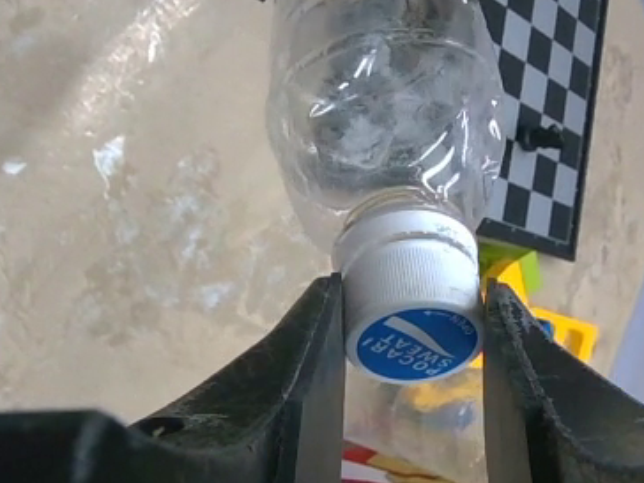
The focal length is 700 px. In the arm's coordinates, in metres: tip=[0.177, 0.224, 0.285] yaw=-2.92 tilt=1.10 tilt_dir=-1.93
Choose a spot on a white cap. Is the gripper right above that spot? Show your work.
White cap: at (406, 264)
Going straight down, the gripper lands at: (416, 297)
Error right in the picture ~ -0.008 m
Error up in the picture ~ 0.009 m
Picture right, in the arm's axes = (cos(yaw), sin(yaw)) = (cos(-2.92), sin(-2.92)) = (-0.976, -0.220)
Picture up, in the arm's axes = (-sin(yaw), cos(yaw)) = (0.220, -0.976)
Move = error right * picture right + error up * picture up = -0.008 * (-0.976, -0.220) + 0.009 * (0.220, -0.976) = (0.010, -0.007) m
Goal = tip + move = (0.177, 0.224) + (0.010, -0.007) = (0.187, 0.217) m
Distance to move = sqrt(0.010**2 + (-0.007)**2) = 0.012 m
Lined up (within 0.02 m)? 0.012 < 0.02, so yes
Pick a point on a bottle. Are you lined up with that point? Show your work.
Bottle: at (386, 89)
Going straight down, the gripper lands at: (416, 297)
Error right in the picture ~ 0.010 m (measured in the arm's xy plane; from this camera angle, the point appears left of the landing spot)
Error up in the picture ~ 0.048 m
Picture right, in the arm's axes = (cos(yaw), sin(yaw)) = (cos(-2.92), sin(-2.92)) = (-0.976, -0.220)
Picture up, in the arm's axes = (-sin(yaw), cos(yaw)) = (0.220, -0.976)
Move = error right * picture right + error up * picture up = 0.010 * (-0.976, -0.220) + 0.048 * (0.220, -0.976) = (0.001, -0.049) m
Goal = tip + move = (0.177, 0.224) + (0.001, -0.049) = (0.178, 0.175) m
Distance to move = sqrt(0.001**2 + (-0.049)**2) = 0.049 m
Lined up (within 0.02 m)? 0.049 >= 0.02, so no
